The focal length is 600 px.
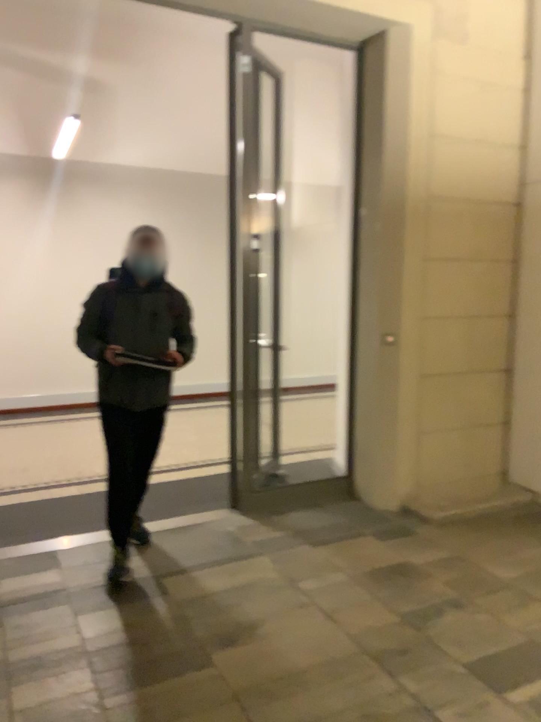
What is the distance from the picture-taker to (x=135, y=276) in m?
3.19

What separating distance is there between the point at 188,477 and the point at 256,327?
1.49 metres

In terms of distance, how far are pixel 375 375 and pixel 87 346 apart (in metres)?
1.94

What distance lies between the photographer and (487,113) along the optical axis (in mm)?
3943

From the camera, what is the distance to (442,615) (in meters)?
2.75

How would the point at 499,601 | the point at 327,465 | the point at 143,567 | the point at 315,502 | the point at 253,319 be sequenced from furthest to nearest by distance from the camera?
1. the point at 327,465
2. the point at 315,502
3. the point at 253,319
4. the point at 143,567
5. the point at 499,601

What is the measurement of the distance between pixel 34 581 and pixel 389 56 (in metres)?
3.69

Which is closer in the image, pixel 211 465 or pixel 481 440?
pixel 481 440

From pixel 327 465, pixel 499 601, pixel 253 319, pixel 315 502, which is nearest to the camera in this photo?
pixel 499 601

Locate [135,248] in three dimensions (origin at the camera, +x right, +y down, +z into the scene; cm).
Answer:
(-71, -55, 315)

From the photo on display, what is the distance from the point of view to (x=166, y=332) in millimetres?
3246

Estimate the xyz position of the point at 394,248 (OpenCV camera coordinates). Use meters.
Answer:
(0.82, -0.69, 3.91)

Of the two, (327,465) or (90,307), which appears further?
(327,465)

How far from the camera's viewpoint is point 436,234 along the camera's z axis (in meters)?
3.87

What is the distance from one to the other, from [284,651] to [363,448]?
195cm

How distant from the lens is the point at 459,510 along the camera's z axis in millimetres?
4074

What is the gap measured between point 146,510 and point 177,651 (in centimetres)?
162

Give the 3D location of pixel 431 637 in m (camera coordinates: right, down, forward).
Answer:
(0.70, 1.23, 2.58)

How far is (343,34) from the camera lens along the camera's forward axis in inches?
151

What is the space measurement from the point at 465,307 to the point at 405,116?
4.27 feet

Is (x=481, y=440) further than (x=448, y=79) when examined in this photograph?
Yes

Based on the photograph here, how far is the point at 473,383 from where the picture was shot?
13.6ft

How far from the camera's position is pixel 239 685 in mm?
2268
